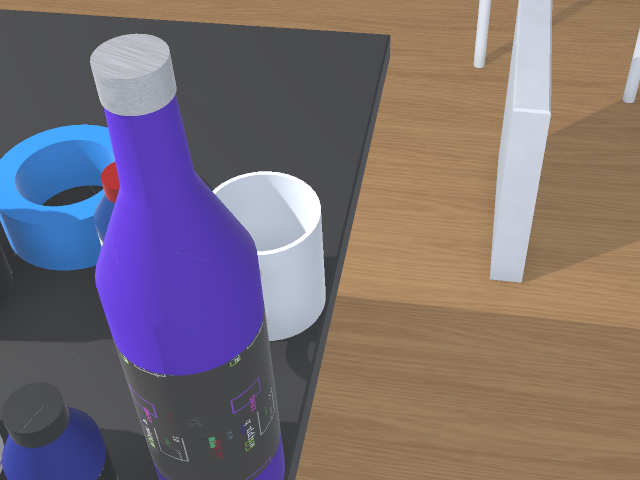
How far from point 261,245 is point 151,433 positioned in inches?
8.59

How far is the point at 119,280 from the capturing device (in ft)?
1.309

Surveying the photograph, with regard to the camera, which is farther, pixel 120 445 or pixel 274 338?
pixel 274 338

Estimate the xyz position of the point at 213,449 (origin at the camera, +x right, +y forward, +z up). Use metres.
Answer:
(-0.055, 0.473, -0.109)

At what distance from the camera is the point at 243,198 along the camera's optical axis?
631 millimetres

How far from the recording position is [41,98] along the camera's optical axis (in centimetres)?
83.7

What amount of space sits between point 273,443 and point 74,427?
112 mm

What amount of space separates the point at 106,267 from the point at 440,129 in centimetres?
182.0

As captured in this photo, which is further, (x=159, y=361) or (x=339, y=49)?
(x=339, y=49)

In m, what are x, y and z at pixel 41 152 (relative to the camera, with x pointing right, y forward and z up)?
(-0.217, 0.711, 0.068)

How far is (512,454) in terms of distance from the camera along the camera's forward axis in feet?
5.074

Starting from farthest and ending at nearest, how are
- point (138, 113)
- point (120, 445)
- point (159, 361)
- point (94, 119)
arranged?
1. point (94, 119)
2. point (120, 445)
3. point (159, 361)
4. point (138, 113)

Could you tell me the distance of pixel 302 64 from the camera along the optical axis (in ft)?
2.813

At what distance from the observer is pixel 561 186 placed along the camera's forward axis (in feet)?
6.587

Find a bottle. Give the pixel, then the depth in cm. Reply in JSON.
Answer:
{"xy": [181, 286], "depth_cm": 39.3}

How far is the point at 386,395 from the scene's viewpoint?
164.1cm

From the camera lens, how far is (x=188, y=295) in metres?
0.396

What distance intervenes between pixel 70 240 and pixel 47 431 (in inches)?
9.58
